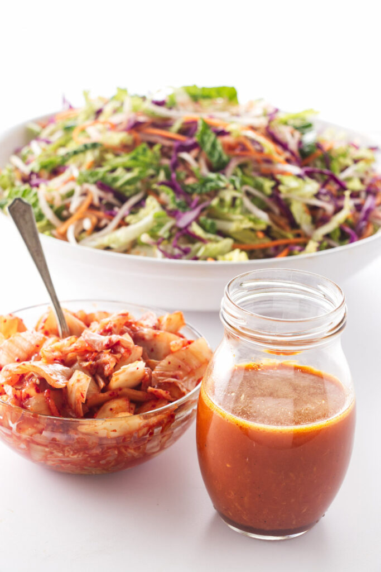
### What's the glass jar's width (inches)? Digits only.
2.9

### How much is the width of the shredded carrot near (270, 243) (inches)? Digits only.
0.2

### The shredded carrot near (270, 243) — how long is it (inches)? Digits only.
2.2

### For a two-finger grasp, how wide is the lettuce leaf near (130, 230) (inches)? Digits only.
0.7

### how long is the glass jar
[inches] Digits only.
5.0

